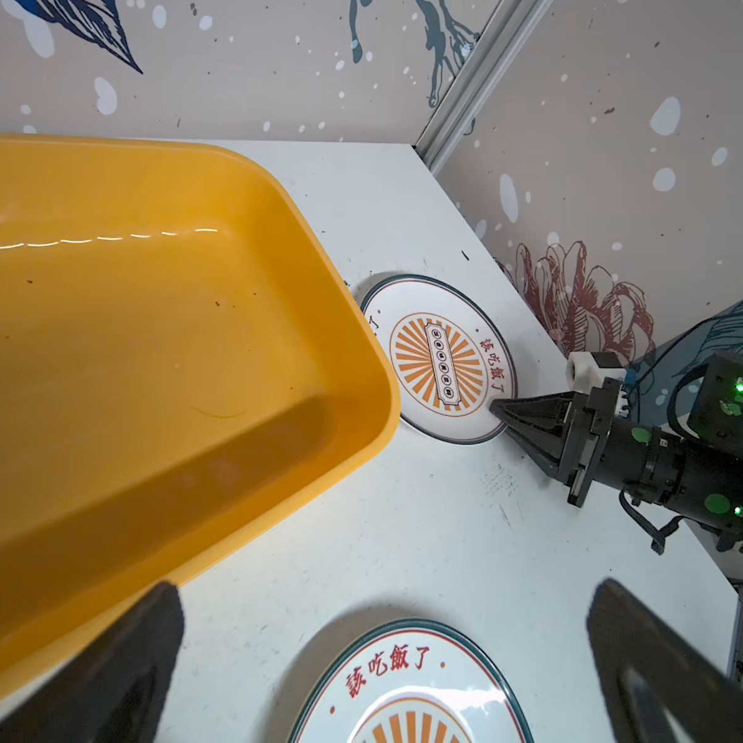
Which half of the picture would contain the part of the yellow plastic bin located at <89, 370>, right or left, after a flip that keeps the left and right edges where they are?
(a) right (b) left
b
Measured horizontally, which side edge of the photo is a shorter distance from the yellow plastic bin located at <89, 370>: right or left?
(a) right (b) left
b
